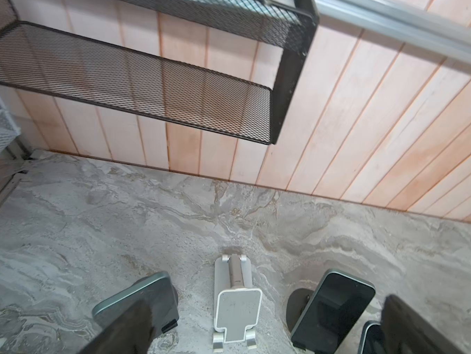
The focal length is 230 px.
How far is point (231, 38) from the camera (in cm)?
34.4
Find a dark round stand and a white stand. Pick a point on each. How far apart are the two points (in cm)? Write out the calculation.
Dark round stand: pixel (299, 297), depth ≈ 43.4 cm
White stand: pixel (236, 296), depth ≈ 34.0 cm
Gap in the image plane ≈ 11.5 cm
Depth gap = 43.4 - 34.0 = 9.4 cm
Straight-line distance = sqrt(gap in the image plane^2 + depth gap^2) = sqrt(11.5^2 + 9.4^2) = 14.9 cm
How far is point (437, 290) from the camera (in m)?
0.518
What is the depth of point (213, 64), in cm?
37.3
